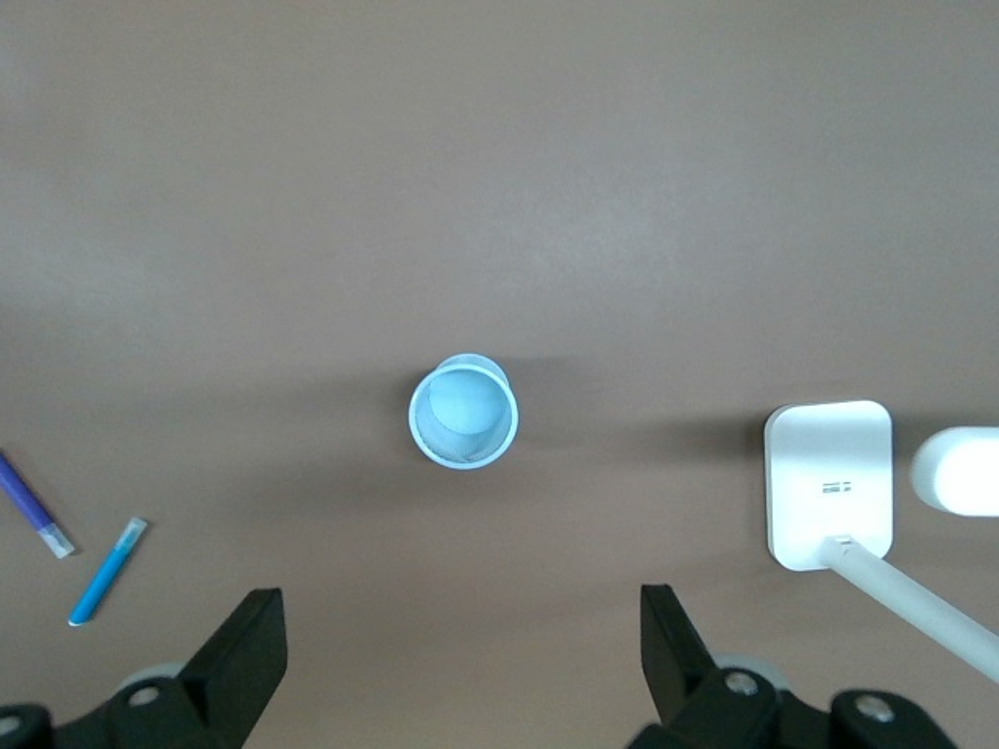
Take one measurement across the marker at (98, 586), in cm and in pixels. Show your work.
True size: about 13.6 cm
Edge pixels: (74, 626), (141, 518)
Size in pixels = sqrt((141 - 74)^2 + (626 - 518)^2) = 127 px
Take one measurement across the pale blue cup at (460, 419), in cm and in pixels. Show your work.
True size: about 9.7 cm
Edge pixels: (426, 454), (505, 374)
Size in pixels = sqrt((505 - 426)^2 + (454 - 374)^2) = 112 px
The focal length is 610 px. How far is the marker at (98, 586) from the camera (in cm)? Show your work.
Depth = focal length * true size / size in pixels = 610 * 13.6 / 127 = 65.3 cm
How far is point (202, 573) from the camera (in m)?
0.626
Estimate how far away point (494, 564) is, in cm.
62.1
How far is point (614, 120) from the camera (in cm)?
55.5
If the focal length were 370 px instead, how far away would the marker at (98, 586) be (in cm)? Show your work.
Depth = focal length * true size / size in pixels = 370 * 13.6 / 127 = 39.6 cm
